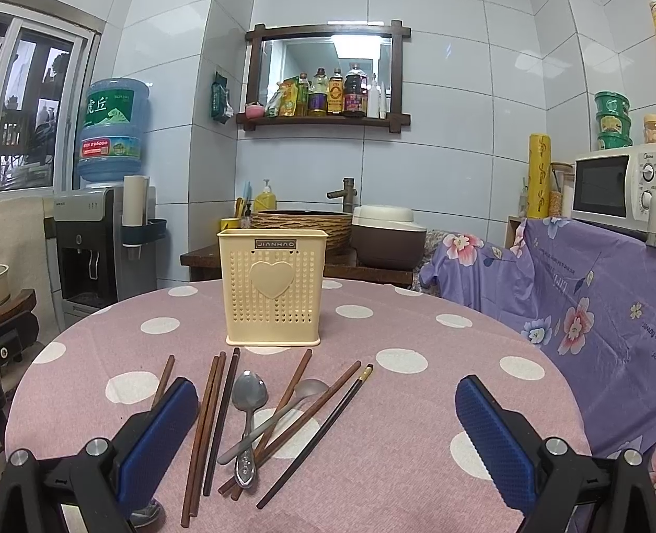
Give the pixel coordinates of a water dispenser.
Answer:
(100, 210)

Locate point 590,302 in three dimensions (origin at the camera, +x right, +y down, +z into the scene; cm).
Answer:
(66.6, 7.9, 61.1)

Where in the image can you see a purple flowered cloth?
[639, 325]

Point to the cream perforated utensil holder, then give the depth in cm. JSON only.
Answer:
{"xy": [273, 289], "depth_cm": 41.8}

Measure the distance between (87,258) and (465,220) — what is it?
5.088 feet

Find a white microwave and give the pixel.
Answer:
(618, 184)

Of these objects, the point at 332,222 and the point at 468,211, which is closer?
the point at 332,222

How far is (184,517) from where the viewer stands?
0.493 feet

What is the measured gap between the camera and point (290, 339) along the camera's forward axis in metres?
0.439

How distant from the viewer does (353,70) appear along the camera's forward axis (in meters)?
1.198

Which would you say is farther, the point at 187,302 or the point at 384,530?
the point at 187,302

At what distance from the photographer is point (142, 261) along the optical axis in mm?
1068

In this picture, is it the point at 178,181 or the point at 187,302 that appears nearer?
the point at 187,302

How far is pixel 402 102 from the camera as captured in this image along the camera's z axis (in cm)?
128.4

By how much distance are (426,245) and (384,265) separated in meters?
0.230

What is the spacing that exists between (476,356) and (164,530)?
43.3 centimetres

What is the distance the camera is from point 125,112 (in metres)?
0.869

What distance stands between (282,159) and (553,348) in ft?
4.285

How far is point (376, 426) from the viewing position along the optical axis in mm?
273

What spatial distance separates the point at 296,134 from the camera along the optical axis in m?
1.381

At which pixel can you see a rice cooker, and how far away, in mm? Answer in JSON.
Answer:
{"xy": [388, 236], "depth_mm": 923}

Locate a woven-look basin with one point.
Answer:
(304, 221)

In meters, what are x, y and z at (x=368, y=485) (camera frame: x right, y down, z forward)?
(0.031, 0.164, 0.200)
